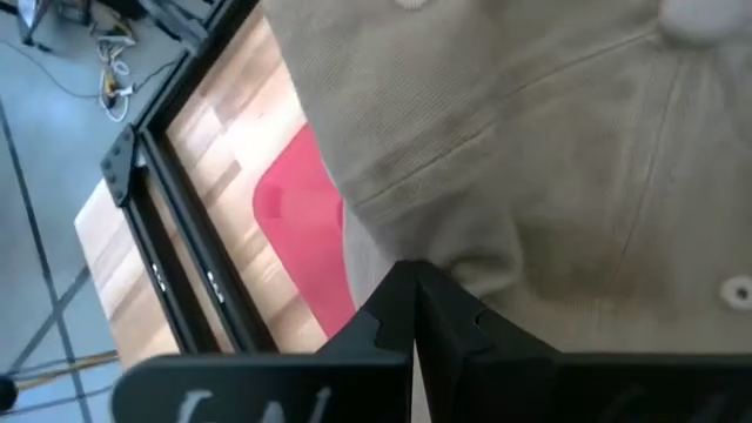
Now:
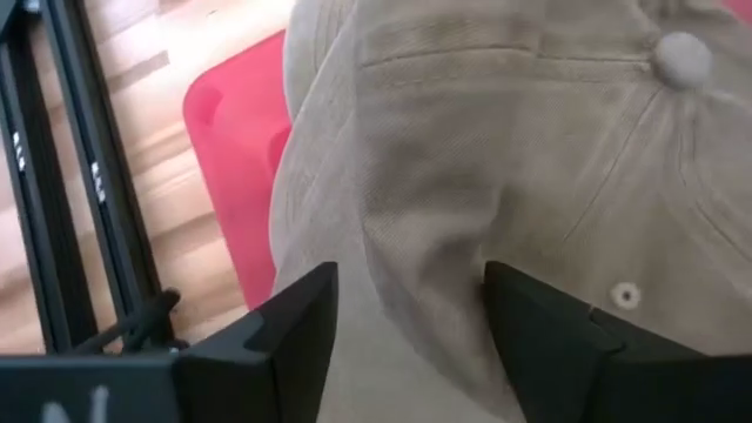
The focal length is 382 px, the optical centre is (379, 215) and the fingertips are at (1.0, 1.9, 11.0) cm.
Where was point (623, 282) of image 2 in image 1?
[729, 279]
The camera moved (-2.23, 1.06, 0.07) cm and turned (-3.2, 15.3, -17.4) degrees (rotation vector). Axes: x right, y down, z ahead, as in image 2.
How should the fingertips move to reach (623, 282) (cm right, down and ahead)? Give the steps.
Same point in image 1: (729, 279)
Lens distortion: small
Corrected for the turn = (729, 279) rotated by (3.2, -15.3, 17.4) degrees = (549, 319)
Shift in x = 549 − 623 = -74 px
Pixels from centre = 549 − 379 = 170 px
Depth = (focal length × move right − pixels from centre × move ahead) / shift = (382 × (-2.23) − 170 × 0.07) / (-74) = (-851.86 − 11.9) / (-74) = -863.76 / (-74) = 11.7 cm
Right of the camera = (x − centre x) × depth / focal length = (623 − 379) × 11.7 / 382 = 7.5 cm
Down from the camera = (y − centre y) × depth / focal length = (282 − 215) × 11.7 / 382 = 2.1 cm
Offset = (right, down, depth) − fingertips = (7.5, 2.1, 11.7) − (1.0, 1.9, 11.0) = (6.5, 0.2, 0.7) cm
Would closing now pinch that exact spot? no
